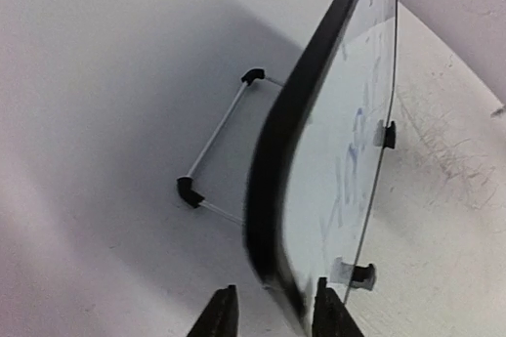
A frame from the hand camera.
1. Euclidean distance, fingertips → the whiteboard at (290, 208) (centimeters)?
4.7 cm
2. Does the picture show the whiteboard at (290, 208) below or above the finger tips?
above
